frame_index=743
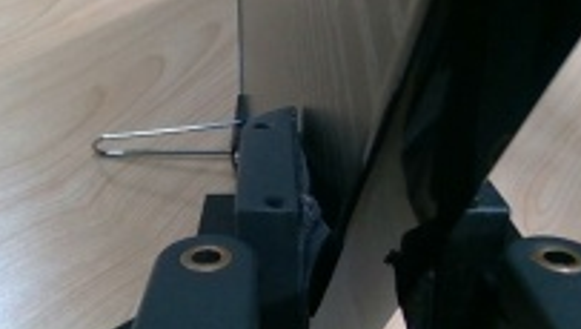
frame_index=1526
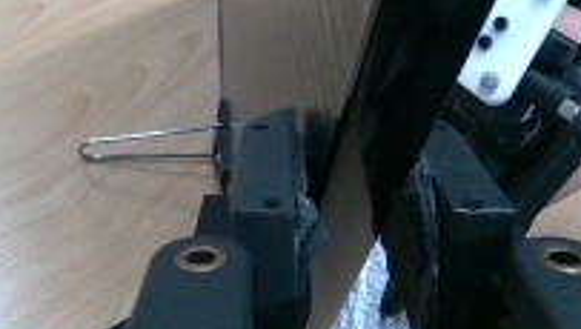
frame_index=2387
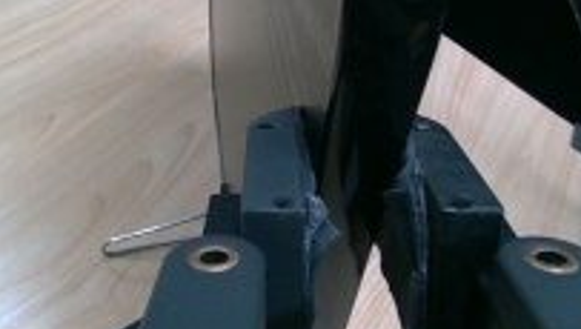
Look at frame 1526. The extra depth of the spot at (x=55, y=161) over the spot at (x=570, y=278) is 222 mm.
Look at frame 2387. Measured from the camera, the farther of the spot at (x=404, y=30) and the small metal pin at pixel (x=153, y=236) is the small metal pin at pixel (x=153, y=236).
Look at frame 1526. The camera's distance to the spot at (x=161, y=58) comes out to 361 mm.
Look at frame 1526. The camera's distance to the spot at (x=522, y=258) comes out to 76 mm.
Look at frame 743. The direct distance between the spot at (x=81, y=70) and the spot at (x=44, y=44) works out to 23 mm.
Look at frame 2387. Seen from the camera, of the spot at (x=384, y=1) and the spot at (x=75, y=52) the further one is the spot at (x=75, y=52).
